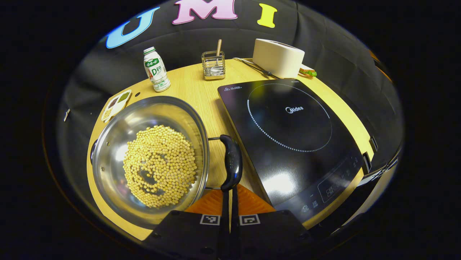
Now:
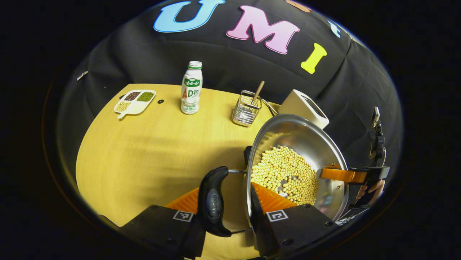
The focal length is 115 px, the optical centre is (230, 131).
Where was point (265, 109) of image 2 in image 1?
[239, 63]
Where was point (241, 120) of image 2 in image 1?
[212, 75]
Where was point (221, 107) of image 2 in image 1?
[193, 74]
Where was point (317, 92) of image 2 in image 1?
[290, 42]
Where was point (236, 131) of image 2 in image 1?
[211, 85]
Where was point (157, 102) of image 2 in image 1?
[135, 96]
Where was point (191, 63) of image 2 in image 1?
[145, 50]
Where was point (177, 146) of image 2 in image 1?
hidden
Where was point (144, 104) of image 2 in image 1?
[123, 102]
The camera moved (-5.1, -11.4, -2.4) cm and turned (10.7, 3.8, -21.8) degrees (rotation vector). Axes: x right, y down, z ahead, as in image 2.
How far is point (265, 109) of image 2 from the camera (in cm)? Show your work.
Same point in image 1: (239, 63)
Lens distortion: too large to triangulate
Depth ≈ 54.4 cm
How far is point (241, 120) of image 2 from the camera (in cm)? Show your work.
Same point in image 1: (212, 75)
Lens distortion: too large to triangulate
Depth ≈ 39.9 cm
